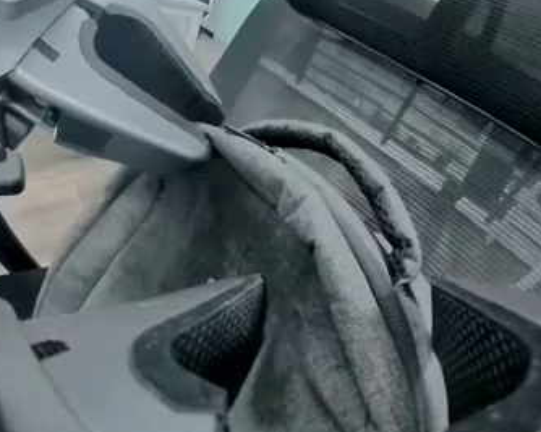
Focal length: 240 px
<question>In this picture, how far from the camera is the spot at pixel 407,107? Tell me briefly.</question>
<answer>Somewhere near 0.171 meters.</answer>
<question>In this picture, how far from the camera is the spot at pixel 527,149? Tell me briefly.</question>
<answer>Somewhere near 0.109 meters.</answer>
<question>In this picture, how far from the camera is the spot at pixel 242,33? Tell me briefly.</question>
<answer>Somewhere near 0.297 meters.</answer>
